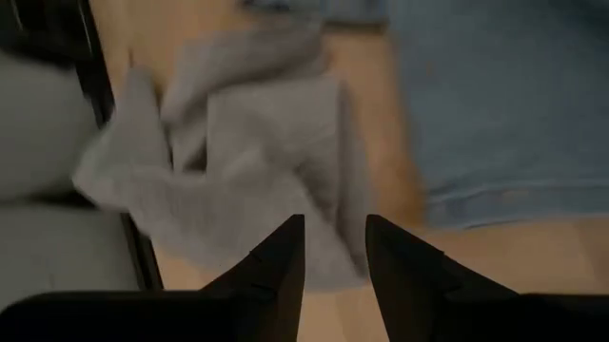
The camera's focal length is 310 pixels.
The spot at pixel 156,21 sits 21.7 cm from the camera.
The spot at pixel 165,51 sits 21.5 cm from the camera.
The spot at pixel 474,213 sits 14.1 cm from the camera.
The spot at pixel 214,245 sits 18.1 cm from the camera.
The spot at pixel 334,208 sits 16.8 cm from the camera.
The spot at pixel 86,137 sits 23.9 cm from the camera.
